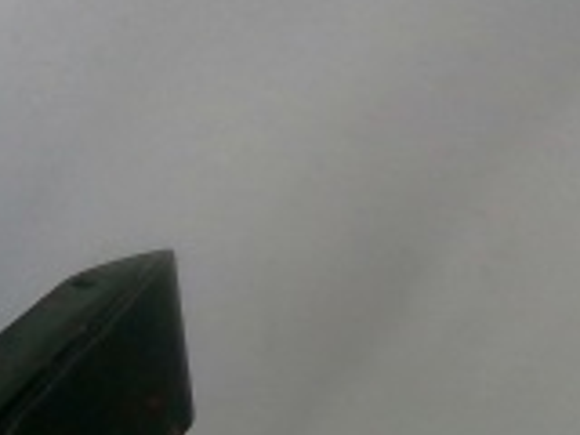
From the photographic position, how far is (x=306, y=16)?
0.250m

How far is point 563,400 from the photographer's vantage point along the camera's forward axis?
25.5 cm

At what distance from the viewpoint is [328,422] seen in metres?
0.260

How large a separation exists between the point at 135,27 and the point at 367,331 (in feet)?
0.389

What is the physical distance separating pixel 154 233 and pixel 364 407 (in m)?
0.087

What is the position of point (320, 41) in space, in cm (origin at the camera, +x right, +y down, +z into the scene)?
(1.0, -5.5, 25.0)

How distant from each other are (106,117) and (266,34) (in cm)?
5.5

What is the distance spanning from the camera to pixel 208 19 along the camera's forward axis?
251 millimetres

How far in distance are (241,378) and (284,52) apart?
105 millimetres

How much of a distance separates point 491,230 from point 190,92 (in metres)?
0.105

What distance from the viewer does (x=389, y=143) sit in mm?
252

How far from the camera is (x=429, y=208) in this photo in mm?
253

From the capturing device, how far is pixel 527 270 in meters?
0.253

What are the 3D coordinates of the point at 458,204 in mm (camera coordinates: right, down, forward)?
(55, -4, 253)

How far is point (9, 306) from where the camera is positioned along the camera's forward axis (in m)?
0.261

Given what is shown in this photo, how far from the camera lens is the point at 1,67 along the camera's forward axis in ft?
0.838

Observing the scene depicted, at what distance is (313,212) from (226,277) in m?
0.034

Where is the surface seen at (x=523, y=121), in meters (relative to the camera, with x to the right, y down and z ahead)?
(0.076, -0.032, 0.250)
